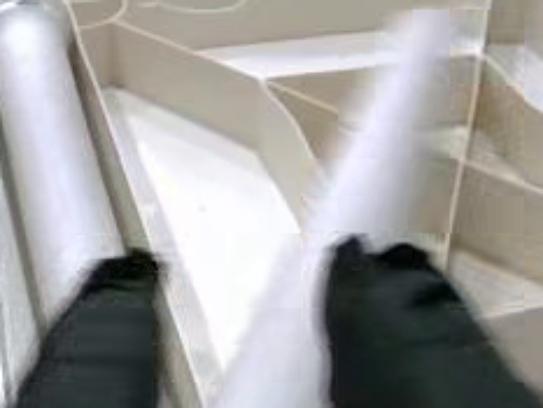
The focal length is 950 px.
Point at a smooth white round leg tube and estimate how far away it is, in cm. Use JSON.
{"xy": [24, 31], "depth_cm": 43.8}
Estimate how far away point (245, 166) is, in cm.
38.6
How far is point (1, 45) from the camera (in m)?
0.43
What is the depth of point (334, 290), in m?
0.10
